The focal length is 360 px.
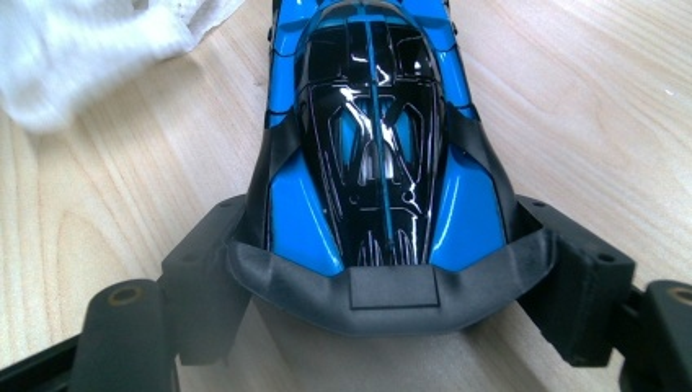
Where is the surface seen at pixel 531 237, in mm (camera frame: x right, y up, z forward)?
(35, -8, 66)

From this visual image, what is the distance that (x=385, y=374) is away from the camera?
0.089 meters

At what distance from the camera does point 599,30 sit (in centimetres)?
15.8

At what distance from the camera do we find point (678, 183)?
116mm

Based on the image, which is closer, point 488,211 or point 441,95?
point 488,211

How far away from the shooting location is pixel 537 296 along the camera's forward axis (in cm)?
7.4

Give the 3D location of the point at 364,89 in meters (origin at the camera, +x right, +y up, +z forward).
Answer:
(0.005, 0.029, 0.095)

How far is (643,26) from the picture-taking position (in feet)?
0.521

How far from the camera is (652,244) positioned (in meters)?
0.106

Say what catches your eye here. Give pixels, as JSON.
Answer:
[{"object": "crumpled white wipe", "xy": [80, 41]}]

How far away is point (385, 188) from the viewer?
85 mm

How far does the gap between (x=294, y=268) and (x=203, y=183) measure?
0.070 metres

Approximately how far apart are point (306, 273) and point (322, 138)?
39 mm

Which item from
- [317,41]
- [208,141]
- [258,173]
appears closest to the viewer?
[258,173]

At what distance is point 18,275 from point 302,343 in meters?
0.087

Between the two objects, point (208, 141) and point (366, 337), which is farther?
point (208, 141)

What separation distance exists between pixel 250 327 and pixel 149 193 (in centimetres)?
5.8

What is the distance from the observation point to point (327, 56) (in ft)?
0.341
